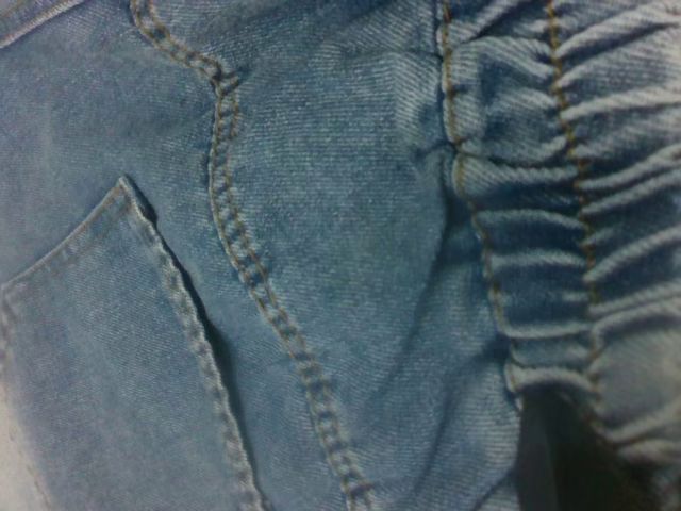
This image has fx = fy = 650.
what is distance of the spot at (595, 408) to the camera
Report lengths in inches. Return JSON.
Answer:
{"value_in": 4.4}
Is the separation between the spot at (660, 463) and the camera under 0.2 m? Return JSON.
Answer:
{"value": true}
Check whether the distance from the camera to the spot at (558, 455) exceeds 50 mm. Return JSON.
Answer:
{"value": true}
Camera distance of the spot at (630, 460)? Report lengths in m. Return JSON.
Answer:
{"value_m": 0.097}
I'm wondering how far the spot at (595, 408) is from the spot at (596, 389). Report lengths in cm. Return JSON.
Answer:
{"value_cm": 0.3}
